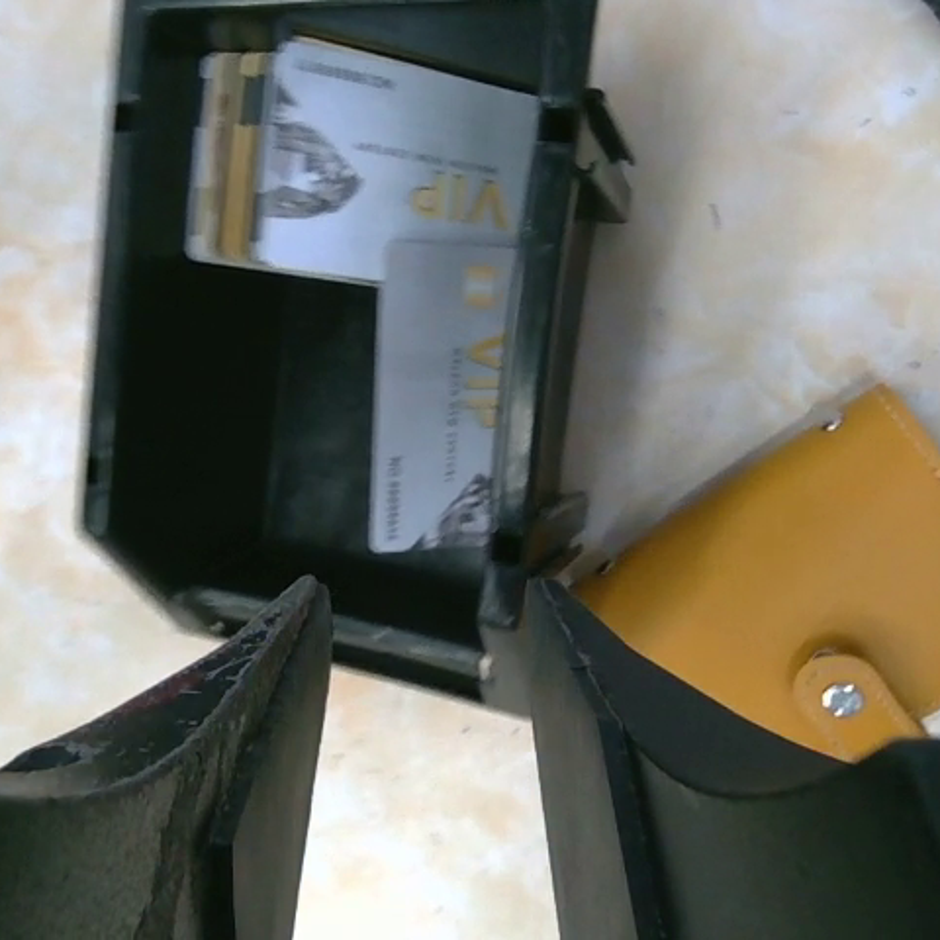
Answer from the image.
The gripper must shift which way to line up with the card holder at column 829, row 596, left or right?
Right.
Along the approach axis, how far is the box at column 230, row 402 ahead of the jaws? I need it in metres.
0.105 m.
Compute the distance along the gripper's forward axis from the finger tips to the card holder at column 829, row 596. I need it in metres.
0.036 m.
